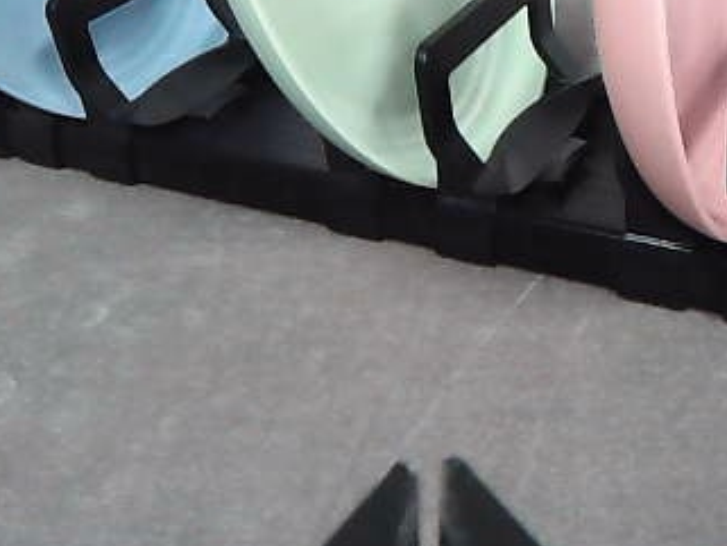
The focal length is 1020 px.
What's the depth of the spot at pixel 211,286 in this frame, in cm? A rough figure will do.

38

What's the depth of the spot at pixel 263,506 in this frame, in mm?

286

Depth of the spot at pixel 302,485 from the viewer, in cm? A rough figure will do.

29

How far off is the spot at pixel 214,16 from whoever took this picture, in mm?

507

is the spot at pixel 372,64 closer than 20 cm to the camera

no

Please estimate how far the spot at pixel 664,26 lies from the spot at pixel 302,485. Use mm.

157

